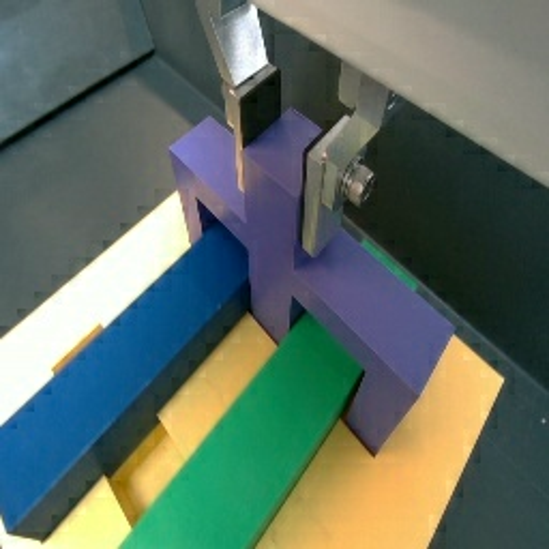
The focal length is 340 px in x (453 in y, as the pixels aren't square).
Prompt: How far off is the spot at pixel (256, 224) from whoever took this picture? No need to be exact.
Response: 15 centimetres

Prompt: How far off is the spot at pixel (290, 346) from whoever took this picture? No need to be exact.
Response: 17 centimetres

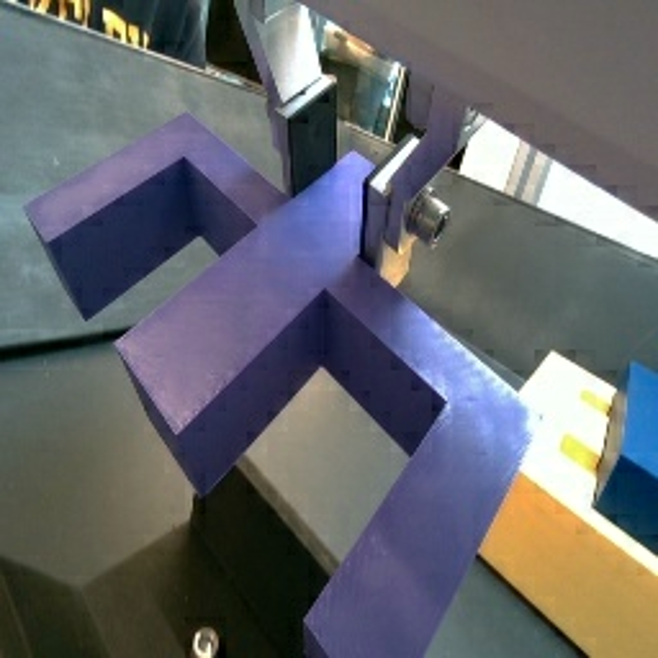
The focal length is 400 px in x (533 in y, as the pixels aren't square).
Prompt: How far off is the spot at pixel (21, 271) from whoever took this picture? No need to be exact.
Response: 26 centimetres

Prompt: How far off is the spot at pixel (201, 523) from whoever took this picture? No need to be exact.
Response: 18 centimetres

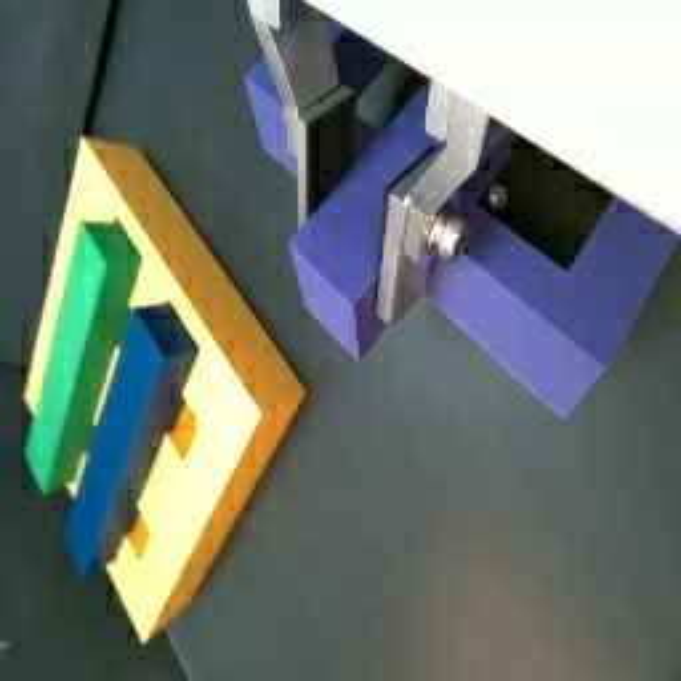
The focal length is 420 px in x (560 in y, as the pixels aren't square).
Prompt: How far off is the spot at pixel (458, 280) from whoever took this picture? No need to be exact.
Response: 15 centimetres

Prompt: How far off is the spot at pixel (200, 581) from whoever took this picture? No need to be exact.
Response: 39 centimetres

